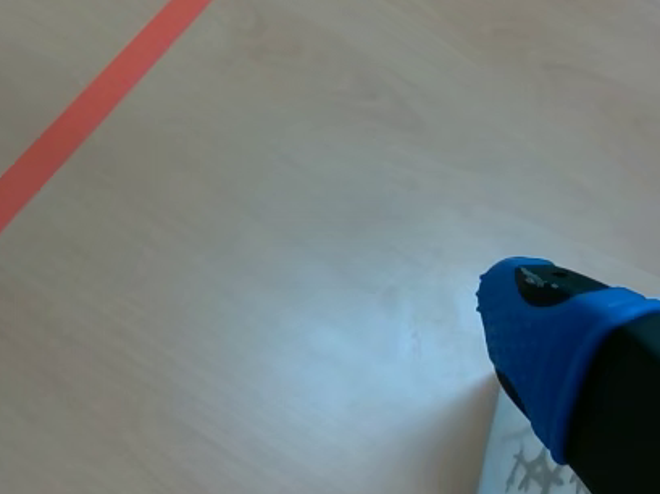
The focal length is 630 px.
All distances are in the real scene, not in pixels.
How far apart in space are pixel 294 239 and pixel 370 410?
0.100 meters

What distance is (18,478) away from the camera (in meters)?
0.262

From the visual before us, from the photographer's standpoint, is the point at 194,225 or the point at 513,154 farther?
the point at 513,154

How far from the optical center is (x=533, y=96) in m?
0.446

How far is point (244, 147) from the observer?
0.365 m

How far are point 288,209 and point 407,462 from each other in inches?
5.85

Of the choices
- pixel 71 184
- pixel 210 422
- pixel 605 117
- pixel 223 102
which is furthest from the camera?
pixel 605 117

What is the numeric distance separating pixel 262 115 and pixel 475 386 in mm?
197

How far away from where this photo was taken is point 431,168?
0.396 meters

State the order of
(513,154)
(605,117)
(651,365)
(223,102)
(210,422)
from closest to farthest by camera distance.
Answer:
(651,365) < (210,422) < (223,102) < (513,154) < (605,117)

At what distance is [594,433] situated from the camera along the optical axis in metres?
0.088

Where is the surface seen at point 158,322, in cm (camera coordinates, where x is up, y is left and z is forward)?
(-3.7, 8.5, 30.9)

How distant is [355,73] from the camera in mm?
411

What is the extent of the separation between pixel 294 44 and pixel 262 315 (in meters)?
0.185

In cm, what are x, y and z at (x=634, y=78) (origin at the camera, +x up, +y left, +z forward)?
(12.4, -22.4, 48.2)

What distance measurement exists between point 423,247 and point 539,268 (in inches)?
10.67

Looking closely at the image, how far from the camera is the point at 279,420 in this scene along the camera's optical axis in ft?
1.004

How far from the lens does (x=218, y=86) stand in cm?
37.8

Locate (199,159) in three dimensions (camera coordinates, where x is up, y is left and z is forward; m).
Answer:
(0.049, 0.074, 0.354)

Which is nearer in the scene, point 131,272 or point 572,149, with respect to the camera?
point 131,272

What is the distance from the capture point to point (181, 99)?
0.367 metres

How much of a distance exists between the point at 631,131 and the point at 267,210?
274mm

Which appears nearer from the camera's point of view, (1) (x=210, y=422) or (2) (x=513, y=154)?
(1) (x=210, y=422)
